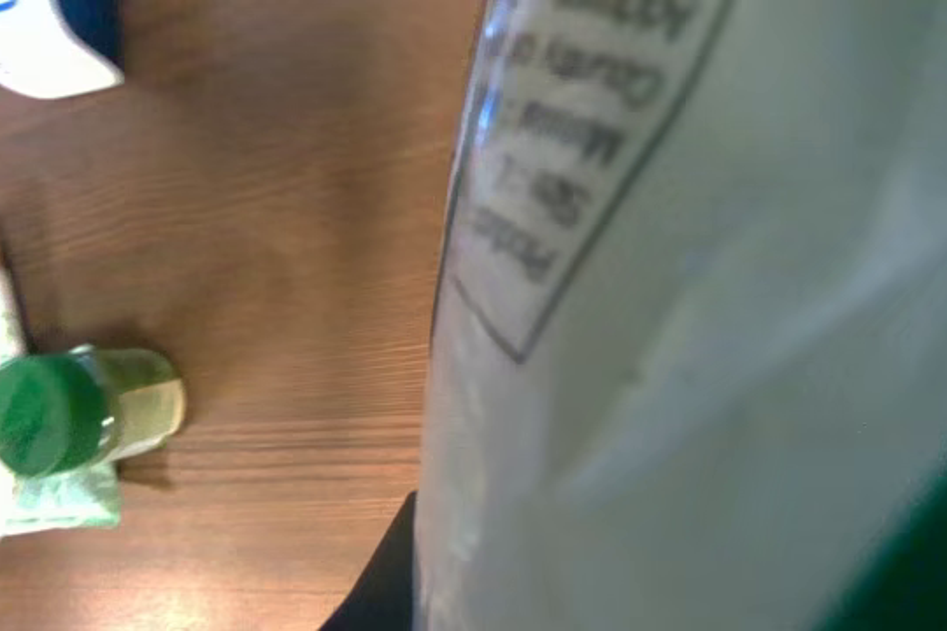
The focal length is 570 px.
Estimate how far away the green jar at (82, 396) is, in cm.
33.5
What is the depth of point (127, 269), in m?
0.396
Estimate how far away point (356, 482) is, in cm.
34.0
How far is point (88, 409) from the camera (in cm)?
31.8
